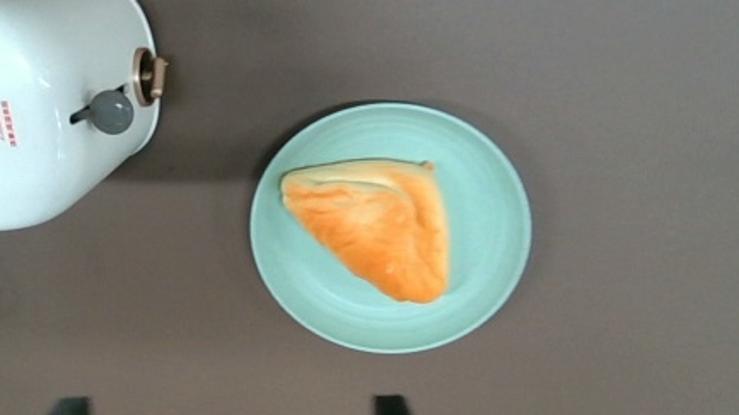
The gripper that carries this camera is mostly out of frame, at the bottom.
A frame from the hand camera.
- what move, relative to the hand itself, reaches the toaster button
Measure in cm.
= 8.0 left, then 6.4 up, then 20.6 forward
- Report the distance the brass-coloured knob lies ahead of the fingertips along the gripper's heading. Measure in cm. Digits only.
= 29.7
- Give the up/down error between the gripper's forward axis and the brass-coloured knob, measured in the wrist camera view. Measure in cm.
= 8.5 up
- What is the distance that the fingertips are from the plate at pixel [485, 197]? Measure in cm. Digits only.
= 35.7
- How much left-right adjustment before the fingers are lined up with the brass-coloured knob? Measure in cm.
= 7.8 left
